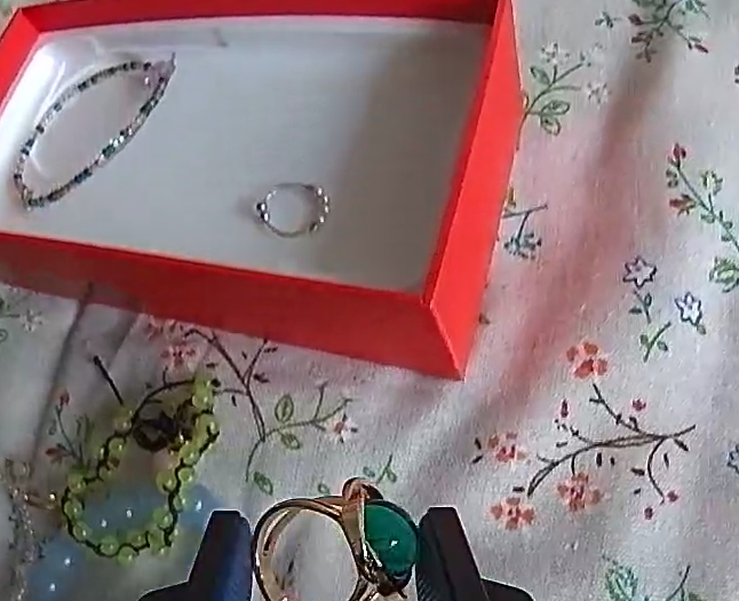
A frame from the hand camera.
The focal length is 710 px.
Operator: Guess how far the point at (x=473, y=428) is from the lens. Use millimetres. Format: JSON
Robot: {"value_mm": 188}
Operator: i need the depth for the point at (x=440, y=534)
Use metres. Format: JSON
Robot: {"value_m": 0.105}
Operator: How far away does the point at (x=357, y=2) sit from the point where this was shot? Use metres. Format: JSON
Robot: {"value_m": 0.190}
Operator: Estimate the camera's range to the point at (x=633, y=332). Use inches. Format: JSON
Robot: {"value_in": 7.3}
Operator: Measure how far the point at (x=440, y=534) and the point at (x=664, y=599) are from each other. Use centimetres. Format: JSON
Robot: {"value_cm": 9.7}
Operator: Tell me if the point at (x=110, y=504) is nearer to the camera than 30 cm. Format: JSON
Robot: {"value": true}
